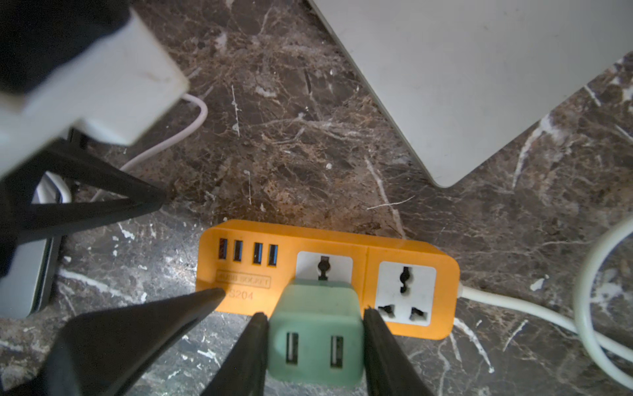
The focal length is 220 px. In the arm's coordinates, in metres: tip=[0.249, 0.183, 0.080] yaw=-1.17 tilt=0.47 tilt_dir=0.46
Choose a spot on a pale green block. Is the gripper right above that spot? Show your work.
Pale green block: at (317, 310)
Going straight down, the gripper lands at: (316, 322)
Gap right in the image ≈ 0.000 m
Gap up in the image ≈ 0.007 m
Image right, in the arm's axes = (cos(yaw), sin(yaw)) = (cos(-1.17), sin(-1.17)) = (0.390, -0.921)
Image up, in the arm's axes = (-sin(yaw), cos(yaw)) = (0.921, 0.390)
Move = gap right × image right + gap up × image up = 0.000 × (0.390, -0.921) + 0.007 × (0.921, 0.390) = (0.006, 0.003) m
New position = tip + move = (0.249, 0.183) + (0.006, 0.003) = (0.255, 0.186) m
Length of the move = √(0.006² + 0.003²) = 0.007 m
Lined up (within 0.02 m)? 0.007 < 0.02, so yes
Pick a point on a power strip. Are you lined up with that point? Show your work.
Power strip: at (403, 277)
Going straight down, the gripper lands at: (316, 322)
Gap right in the image ≈ 0.052 m
Gap up in the image ≈ 0.005 m
Image right, in the arm's axes = (cos(yaw), sin(yaw)) = (cos(-1.17), sin(-1.17)) = (0.390, -0.921)
Image up, in the arm's axes = (-sin(yaw), cos(yaw)) = (0.921, 0.390)
Move = gap right × image right + gap up × image up = 0.052 × (0.390, -0.921) + 0.005 × (0.921, 0.390) = (0.025, -0.046) m
New position = tip + move = (0.249, 0.183) + (0.025, -0.046) = (0.274, 0.137) m
Length of the move = √(0.025² + (-0.046)²) = 0.052 m
Lined up (within 0.02 m)? 0.052 ≥ 0.02, so no
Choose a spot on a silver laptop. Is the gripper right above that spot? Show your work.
Silver laptop: at (467, 68)
Going straight down, the gripper lands at: (316, 322)
Gap right in the image ≈ 0.095 m
Gap up in the image ≈ 0.129 m
Image right, in the arm's axes = (cos(yaw), sin(yaw)) = (cos(-1.17), sin(-1.17)) = (0.390, -0.921)
Image up, in the arm's axes = (-sin(yaw), cos(yaw)) = (0.921, 0.390)
Move = gap right × image right + gap up × image up = 0.095 × (0.390, -0.921) + 0.129 × (0.921, 0.390) = (0.156, -0.037) m
New position = tip + move = (0.249, 0.183) + (0.156, -0.037) = (0.405, 0.146) m
Length of the move = √(0.156² + (-0.037)²) = 0.160 m
Lined up (within 0.02 m)? 0.160 ≥ 0.02, so no
